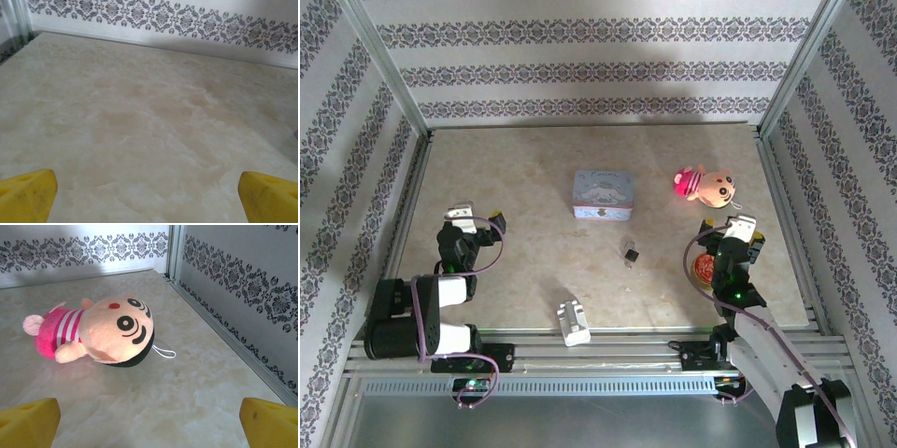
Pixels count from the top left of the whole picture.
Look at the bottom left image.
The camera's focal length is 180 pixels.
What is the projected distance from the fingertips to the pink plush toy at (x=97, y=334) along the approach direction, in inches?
5.6 in
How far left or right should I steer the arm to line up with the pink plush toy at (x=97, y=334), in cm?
6.4 cm left
